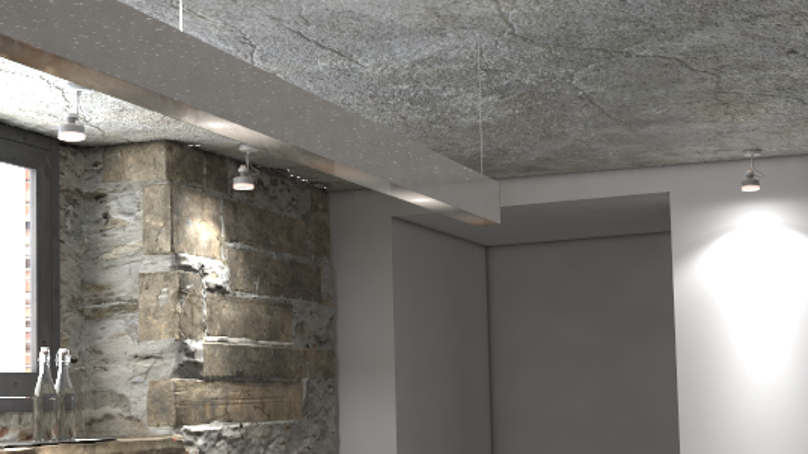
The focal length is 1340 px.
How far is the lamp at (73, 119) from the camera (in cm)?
401.6
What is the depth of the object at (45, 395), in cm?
419.3
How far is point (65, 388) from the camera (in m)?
4.247
